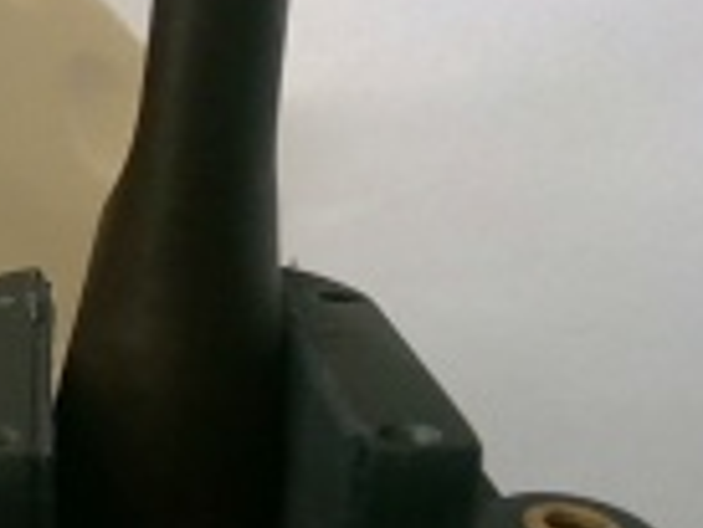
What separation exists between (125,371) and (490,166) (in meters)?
0.164

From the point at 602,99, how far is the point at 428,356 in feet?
0.193

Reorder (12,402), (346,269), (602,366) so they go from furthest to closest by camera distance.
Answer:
(346,269) → (602,366) → (12,402)

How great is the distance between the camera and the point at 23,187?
0.204 metres

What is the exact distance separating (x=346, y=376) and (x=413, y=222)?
0.520 ft

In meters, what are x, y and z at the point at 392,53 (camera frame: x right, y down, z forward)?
(0.007, -0.047, 0.268)

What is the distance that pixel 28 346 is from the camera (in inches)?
3.55

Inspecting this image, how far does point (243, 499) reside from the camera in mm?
90

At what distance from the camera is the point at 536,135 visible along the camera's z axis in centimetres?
24.1

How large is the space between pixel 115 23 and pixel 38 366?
6.64 inches

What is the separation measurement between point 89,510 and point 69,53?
0.154m

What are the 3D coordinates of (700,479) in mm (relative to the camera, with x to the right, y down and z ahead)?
(54, 35, 196)

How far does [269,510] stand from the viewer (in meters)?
0.092

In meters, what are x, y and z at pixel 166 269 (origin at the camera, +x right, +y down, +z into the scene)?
(-0.014, 0.000, 0.087)

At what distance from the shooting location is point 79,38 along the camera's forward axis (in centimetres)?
22.7

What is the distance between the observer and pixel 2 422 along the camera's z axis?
0.254 ft

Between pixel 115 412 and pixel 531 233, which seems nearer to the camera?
pixel 115 412

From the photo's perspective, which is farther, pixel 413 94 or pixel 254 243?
pixel 413 94

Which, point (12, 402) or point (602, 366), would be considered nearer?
point (12, 402)

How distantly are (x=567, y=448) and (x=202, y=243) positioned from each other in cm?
13.5

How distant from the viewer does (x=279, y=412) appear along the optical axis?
0.092m

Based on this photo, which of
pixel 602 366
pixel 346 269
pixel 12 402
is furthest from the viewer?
pixel 346 269

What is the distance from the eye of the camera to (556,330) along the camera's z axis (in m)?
0.219
